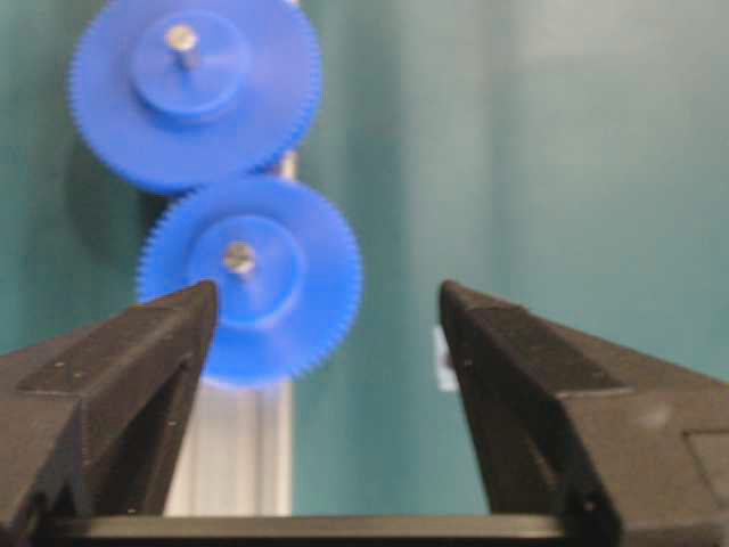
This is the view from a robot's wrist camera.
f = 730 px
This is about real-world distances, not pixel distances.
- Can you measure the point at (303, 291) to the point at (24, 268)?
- 18.1 cm
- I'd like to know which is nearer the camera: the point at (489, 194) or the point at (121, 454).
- the point at (121, 454)
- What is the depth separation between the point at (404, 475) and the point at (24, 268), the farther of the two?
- 5.3 cm
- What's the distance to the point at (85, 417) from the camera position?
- 9.6 cm
